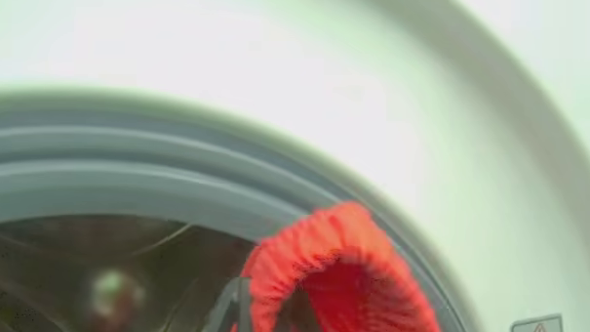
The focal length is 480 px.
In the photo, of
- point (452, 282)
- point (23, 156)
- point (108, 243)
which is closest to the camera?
point (23, 156)

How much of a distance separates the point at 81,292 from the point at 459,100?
1.468ft

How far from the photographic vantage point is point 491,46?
0.176 m

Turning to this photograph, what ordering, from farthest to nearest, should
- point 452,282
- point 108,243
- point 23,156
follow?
point 108,243, point 452,282, point 23,156

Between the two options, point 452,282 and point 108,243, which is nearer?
point 452,282

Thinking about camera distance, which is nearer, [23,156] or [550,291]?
[23,156]

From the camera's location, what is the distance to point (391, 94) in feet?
0.558

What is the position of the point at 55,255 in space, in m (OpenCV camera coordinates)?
(-0.251, 0.093, 0.470)

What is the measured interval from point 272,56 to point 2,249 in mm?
429

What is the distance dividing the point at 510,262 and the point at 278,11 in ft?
0.413

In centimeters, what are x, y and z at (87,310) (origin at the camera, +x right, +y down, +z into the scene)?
(-22.6, 15.6, 48.2)

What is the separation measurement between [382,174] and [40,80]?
112mm

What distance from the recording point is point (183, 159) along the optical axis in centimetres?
14.6

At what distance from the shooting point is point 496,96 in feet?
0.590

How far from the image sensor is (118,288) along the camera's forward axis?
49.2 centimetres

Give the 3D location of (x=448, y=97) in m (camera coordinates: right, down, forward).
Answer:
(0.053, -0.023, 0.175)

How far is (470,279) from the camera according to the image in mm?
181

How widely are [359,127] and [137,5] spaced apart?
0.261ft

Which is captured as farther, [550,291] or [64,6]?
[550,291]

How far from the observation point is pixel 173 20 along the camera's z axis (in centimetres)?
14.9

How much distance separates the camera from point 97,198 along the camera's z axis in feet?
0.455

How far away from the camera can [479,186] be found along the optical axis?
0.180m

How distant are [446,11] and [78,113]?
0.403ft
